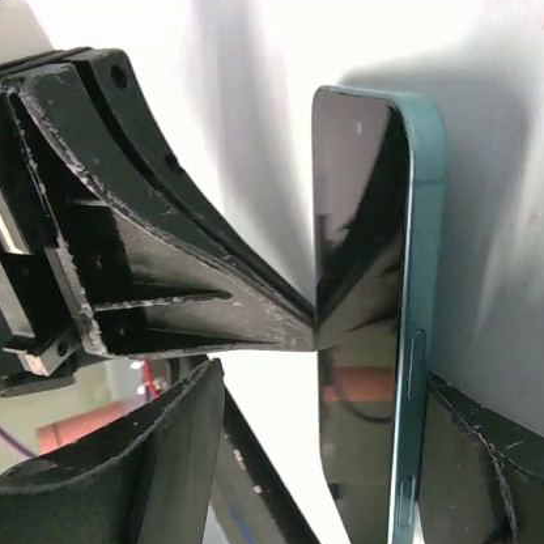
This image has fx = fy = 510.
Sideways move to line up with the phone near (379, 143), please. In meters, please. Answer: right: 0.015m
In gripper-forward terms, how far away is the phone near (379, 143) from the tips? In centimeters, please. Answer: 1.9cm
